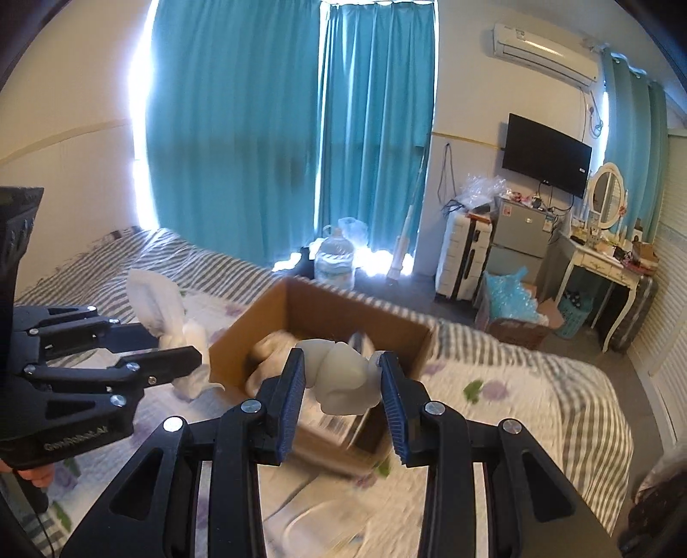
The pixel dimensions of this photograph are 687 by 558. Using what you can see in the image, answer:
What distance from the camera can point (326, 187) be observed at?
7.085 feet

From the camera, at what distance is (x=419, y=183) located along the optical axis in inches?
75.69

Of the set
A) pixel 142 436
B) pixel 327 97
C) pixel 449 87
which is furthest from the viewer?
pixel 327 97

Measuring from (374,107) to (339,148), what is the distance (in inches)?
17.98

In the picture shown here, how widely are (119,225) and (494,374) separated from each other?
1213mm

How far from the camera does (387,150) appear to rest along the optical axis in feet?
6.125

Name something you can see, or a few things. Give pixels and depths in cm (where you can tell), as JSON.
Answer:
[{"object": "flat white face mask", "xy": [317, 523]}, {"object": "box", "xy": [326, 313], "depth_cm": 38.0}, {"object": "cream rolled sock", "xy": [343, 378], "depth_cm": 10.6}, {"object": "white sock", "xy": [160, 307], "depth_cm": 14.2}]

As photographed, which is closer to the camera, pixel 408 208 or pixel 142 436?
pixel 142 436

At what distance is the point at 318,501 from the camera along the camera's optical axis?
212mm

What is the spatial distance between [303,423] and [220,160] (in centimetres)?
138.3

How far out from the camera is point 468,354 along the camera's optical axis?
0.412 meters

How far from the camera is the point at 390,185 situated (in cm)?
201.0

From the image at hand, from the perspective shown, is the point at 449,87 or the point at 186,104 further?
the point at 449,87

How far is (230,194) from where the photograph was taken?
1.340 m

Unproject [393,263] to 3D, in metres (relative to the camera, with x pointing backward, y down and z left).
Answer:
(-2.087, -0.196, -0.410)

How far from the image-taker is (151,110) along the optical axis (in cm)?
70.1

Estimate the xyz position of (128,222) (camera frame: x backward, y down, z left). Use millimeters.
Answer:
(-763, -255, 834)

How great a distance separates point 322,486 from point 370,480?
64 millimetres
